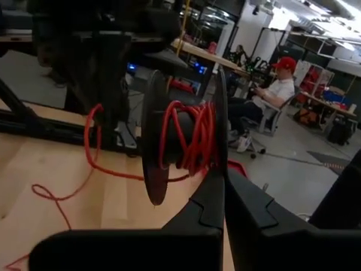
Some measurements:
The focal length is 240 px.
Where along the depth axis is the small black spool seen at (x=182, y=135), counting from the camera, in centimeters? 11.3 centimeters
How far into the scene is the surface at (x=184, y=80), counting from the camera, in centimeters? 333.2 centimeters
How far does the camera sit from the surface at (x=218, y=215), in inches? 2.5 inches
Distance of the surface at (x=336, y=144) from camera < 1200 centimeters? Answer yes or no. yes
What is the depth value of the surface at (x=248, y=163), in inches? 108.2 inches
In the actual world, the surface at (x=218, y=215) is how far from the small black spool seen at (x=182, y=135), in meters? 0.055 meters
